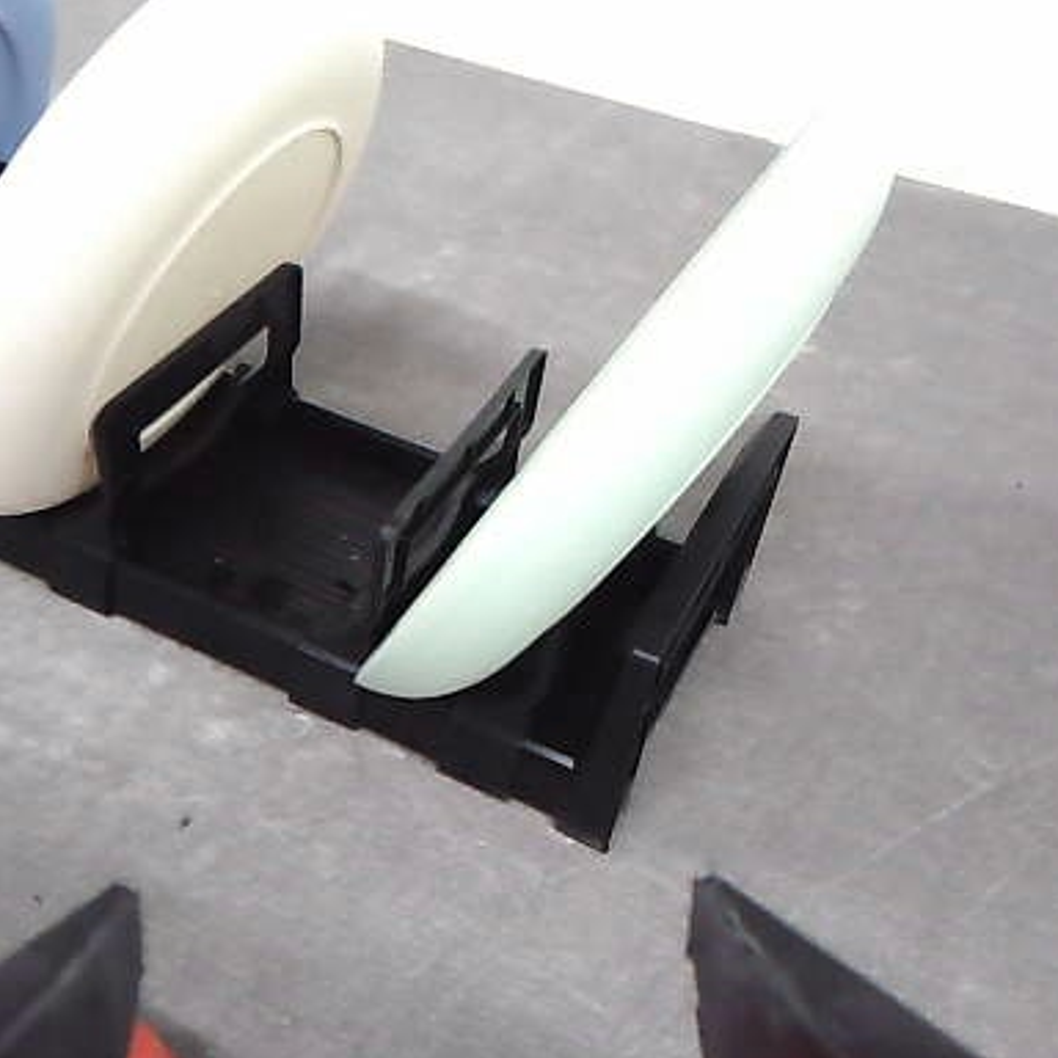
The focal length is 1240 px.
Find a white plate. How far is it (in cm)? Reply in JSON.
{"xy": [695, 367], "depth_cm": 24.1}
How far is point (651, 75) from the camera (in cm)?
69.3
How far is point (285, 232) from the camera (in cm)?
38.8
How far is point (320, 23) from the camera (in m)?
0.314
